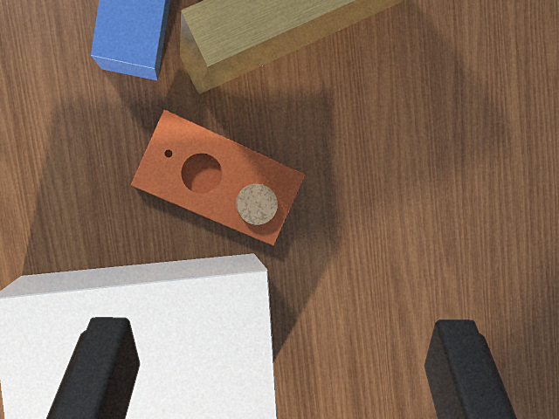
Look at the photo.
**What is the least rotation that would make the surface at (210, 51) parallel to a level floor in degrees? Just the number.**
0

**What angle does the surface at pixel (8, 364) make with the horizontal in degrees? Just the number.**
0

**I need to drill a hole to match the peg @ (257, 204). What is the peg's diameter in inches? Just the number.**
1

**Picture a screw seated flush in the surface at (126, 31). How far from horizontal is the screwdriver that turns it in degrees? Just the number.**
90

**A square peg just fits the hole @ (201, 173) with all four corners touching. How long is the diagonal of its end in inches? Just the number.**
1

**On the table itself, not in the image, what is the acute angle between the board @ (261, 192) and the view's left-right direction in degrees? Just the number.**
24

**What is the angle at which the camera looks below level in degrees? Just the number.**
78

